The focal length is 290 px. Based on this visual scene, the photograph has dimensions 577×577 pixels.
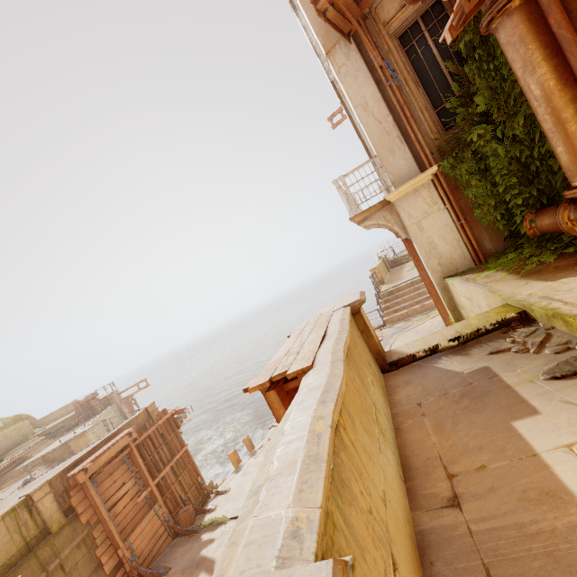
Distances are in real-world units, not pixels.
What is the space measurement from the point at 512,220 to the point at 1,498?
2729 centimetres

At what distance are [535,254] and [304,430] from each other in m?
5.94

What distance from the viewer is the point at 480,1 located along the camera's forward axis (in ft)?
13.5

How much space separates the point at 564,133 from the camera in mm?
4035

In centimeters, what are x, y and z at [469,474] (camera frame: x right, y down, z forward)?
(127, 131, 203)

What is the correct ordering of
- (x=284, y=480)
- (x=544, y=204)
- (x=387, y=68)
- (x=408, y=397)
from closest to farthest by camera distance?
(x=284, y=480), (x=408, y=397), (x=544, y=204), (x=387, y=68)

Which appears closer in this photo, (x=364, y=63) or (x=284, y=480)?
(x=284, y=480)

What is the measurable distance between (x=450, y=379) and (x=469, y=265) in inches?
178

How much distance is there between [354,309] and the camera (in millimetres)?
4141

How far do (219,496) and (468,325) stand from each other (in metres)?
15.1

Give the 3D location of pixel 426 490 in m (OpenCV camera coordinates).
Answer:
(0.99, 1.46, 2.07)

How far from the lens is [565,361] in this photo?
258 cm

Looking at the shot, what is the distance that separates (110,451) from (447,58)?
16180 mm

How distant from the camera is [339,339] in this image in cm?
262

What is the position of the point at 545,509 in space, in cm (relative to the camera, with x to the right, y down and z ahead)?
(143, 123, 161)

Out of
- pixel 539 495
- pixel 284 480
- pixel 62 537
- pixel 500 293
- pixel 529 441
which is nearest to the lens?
pixel 284 480

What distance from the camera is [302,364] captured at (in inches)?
91.1

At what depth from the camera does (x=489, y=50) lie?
5094 mm

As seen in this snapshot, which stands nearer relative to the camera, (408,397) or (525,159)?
(408,397)

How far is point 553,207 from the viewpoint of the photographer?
5016 millimetres

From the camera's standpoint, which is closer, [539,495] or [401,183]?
[539,495]

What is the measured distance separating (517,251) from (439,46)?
15.9 feet

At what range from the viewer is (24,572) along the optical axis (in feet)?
27.1
